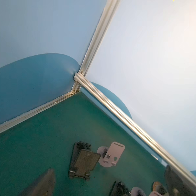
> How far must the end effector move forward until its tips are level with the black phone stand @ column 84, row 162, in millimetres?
Depth-wise, along the approach, the black phone stand @ column 84, row 162 lies in front of the fingers by 173 millimetres.
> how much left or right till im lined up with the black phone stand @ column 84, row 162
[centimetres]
With respect to the gripper tips, the lateral displacement of the black phone stand @ column 84, row 162 is 7.0 centimetres to the left.
